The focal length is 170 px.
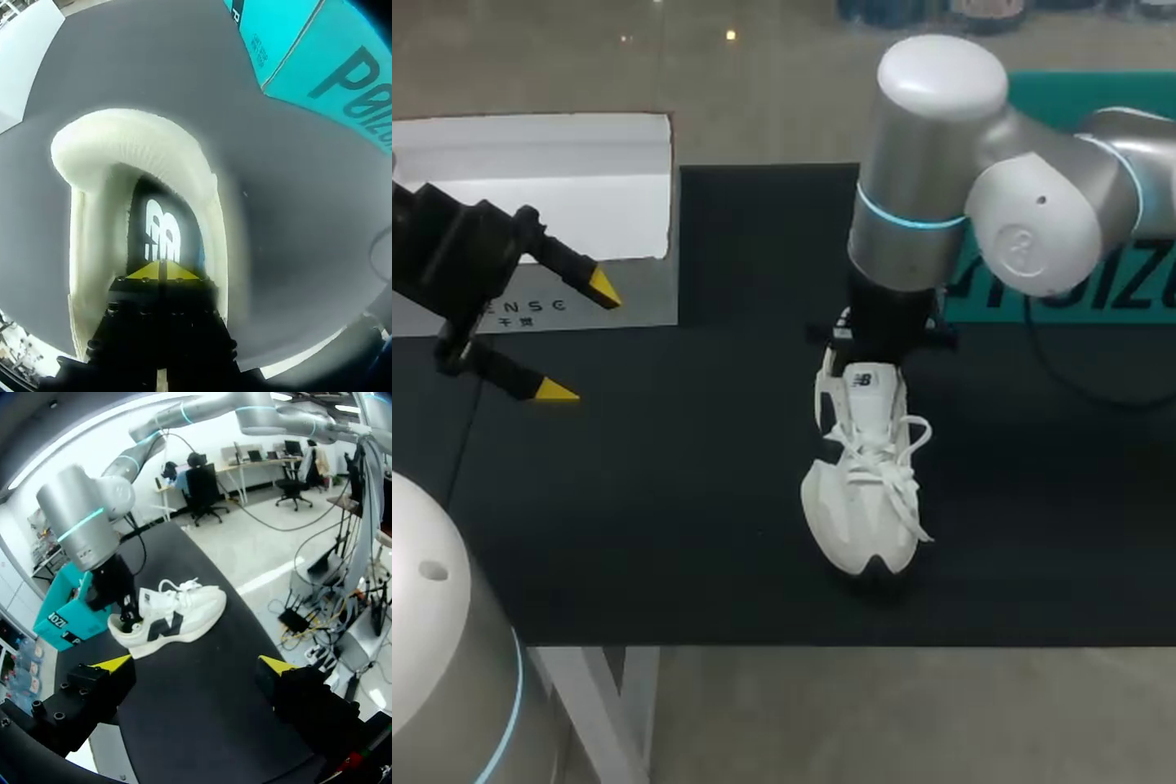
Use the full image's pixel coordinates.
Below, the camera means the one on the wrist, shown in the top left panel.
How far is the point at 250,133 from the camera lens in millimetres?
156

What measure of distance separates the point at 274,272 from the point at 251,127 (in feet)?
0.495

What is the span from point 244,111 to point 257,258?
0.478ft

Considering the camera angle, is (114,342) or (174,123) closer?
(114,342)

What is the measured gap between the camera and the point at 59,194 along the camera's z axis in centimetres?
14.0

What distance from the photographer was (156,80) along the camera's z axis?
0.148m

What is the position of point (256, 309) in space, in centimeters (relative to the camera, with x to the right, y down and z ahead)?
(7.6, 12.8, 15.9)

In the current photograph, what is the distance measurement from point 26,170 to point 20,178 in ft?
0.054

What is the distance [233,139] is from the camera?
0.507 ft

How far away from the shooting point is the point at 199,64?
152 mm

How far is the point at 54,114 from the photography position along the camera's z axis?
0.451 ft

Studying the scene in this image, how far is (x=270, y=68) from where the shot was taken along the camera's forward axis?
12.3 cm

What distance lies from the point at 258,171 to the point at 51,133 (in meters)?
0.231

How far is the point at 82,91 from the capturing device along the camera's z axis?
0.141m

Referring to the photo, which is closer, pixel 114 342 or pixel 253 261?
pixel 114 342

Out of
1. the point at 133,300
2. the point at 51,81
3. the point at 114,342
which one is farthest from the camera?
the point at 51,81

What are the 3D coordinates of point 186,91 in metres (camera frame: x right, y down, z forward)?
(-0.006, -0.104, 0.151)
